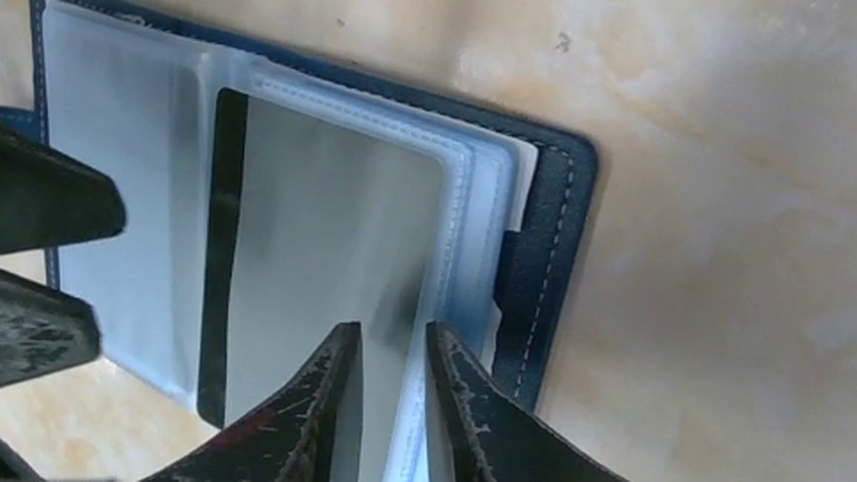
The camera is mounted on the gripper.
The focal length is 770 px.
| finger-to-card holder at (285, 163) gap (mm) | 45 |
